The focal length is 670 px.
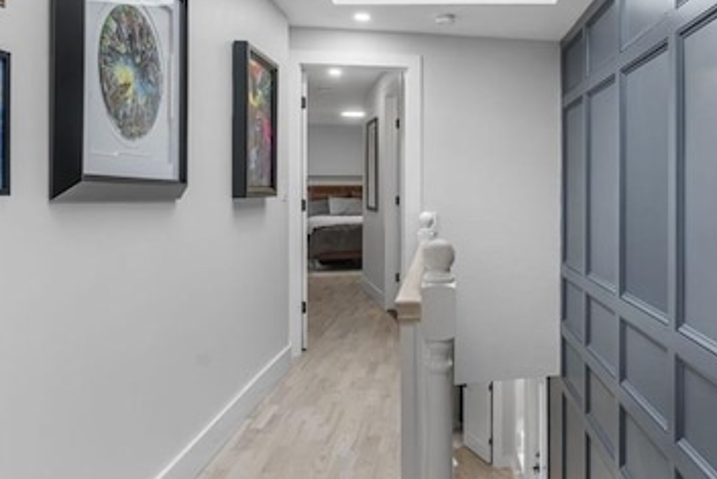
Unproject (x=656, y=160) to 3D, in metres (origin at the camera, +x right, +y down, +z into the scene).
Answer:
(1.22, -0.33, 2.59)

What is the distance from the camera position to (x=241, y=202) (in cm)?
330

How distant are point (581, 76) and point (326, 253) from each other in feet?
19.4

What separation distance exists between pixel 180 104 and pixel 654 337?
2.02 meters

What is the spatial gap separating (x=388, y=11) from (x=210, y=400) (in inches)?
94.0

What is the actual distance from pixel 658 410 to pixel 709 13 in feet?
4.91

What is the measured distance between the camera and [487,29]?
4302 millimetres

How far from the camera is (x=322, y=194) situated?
35.5 ft

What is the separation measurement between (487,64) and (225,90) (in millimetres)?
2188

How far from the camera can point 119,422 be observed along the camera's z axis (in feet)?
7.05

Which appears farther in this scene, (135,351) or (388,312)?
(388,312)

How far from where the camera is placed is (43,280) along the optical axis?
1778 mm

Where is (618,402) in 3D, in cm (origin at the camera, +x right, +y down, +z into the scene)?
(124, 78, 306)

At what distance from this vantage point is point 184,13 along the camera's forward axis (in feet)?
8.20

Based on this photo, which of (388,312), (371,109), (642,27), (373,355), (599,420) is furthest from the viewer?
(371,109)

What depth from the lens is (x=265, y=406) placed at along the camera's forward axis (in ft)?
11.7

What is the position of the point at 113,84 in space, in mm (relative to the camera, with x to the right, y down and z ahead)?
(-695, -449, 2039)

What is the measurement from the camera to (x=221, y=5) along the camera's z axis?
9.76 feet

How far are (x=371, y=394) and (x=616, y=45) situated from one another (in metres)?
2.25

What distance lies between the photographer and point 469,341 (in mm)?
4719

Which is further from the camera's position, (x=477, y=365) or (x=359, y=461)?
(x=477, y=365)

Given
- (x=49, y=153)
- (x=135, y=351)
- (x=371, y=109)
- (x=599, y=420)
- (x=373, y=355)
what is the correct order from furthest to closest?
(x=371, y=109) > (x=373, y=355) > (x=599, y=420) > (x=135, y=351) > (x=49, y=153)

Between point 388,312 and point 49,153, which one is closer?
point 49,153
